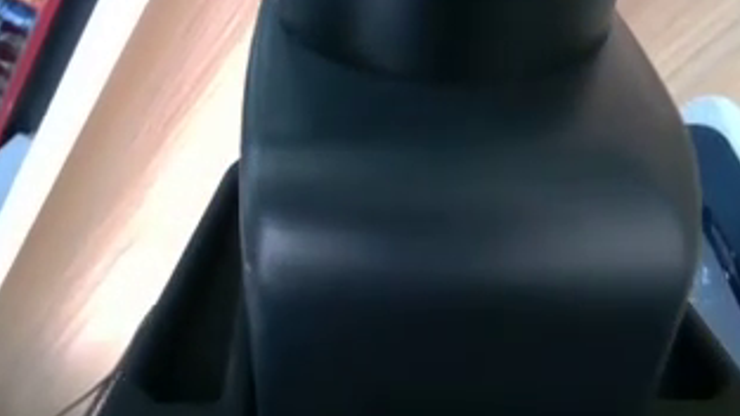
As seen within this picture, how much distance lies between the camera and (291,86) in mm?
67

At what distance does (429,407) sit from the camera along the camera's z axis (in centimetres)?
7.0

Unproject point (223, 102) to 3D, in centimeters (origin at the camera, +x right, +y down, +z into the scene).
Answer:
(-7.8, -5.6, 41.2)

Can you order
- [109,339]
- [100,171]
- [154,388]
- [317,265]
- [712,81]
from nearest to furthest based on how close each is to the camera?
[317,265] → [154,388] → [712,81] → [100,171] → [109,339]

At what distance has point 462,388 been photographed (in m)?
0.07

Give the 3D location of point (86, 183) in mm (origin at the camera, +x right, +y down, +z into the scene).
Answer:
(-170, -15, 461)

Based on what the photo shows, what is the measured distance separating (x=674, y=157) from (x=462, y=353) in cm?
2.4

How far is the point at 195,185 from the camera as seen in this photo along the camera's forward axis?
45.4 cm

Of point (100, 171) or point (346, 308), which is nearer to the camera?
point (346, 308)

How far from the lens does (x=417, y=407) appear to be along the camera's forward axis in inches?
2.76

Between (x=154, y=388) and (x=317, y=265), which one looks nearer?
(x=317, y=265)

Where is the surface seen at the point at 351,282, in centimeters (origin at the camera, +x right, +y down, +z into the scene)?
(-0.1, 0.6, 6.2)

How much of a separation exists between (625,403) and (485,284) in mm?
20

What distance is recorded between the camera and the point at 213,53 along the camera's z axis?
1.284 ft

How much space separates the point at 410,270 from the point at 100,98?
38.9 cm

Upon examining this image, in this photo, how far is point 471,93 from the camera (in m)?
0.07

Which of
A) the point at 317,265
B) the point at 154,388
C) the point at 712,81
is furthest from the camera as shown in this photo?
the point at 712,81

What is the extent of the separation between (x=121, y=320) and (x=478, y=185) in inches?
20.61

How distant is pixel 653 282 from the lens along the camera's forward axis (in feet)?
0.20

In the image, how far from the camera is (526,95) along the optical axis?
6.7 centimetres

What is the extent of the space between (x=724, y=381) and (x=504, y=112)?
45 millimetres

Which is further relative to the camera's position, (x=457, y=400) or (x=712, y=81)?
(x=712, y=81)
